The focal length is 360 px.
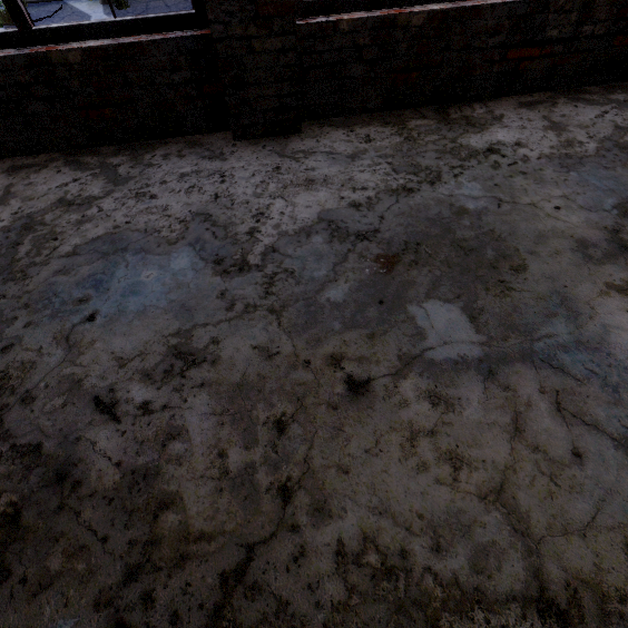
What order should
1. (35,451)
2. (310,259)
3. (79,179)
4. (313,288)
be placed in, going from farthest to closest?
(79,179) > (310,259) > (313,288) > (35,451)

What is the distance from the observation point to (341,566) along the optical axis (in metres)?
1.27

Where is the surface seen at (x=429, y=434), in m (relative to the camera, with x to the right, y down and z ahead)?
(0.51, 0.53, 1.56)

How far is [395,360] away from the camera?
179 cm

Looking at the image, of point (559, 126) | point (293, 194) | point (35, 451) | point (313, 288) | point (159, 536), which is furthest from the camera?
point (559, 126)

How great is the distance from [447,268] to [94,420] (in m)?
2.05

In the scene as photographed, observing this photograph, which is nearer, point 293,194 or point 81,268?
point 81,268

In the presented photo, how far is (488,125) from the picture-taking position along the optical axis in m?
3.16

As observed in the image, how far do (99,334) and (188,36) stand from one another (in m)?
2.29

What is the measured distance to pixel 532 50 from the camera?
3.20 m

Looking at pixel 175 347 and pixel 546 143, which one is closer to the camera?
pixel 175 347

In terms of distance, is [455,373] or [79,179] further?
[79,179]

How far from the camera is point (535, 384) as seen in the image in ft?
5.54

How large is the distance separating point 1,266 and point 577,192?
3902mm

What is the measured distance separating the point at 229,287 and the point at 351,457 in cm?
118

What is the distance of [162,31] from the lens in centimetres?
273

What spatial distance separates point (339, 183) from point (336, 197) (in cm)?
18

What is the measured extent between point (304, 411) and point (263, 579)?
65cm

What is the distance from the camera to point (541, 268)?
2.13 meters

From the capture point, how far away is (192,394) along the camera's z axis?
1.70 m

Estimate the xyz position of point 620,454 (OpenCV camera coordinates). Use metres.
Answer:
(1.28, 0.59, 1.49)

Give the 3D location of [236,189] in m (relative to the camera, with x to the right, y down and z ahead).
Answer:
(-0.58, -0.93, 2.70)

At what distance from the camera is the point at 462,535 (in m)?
1.32
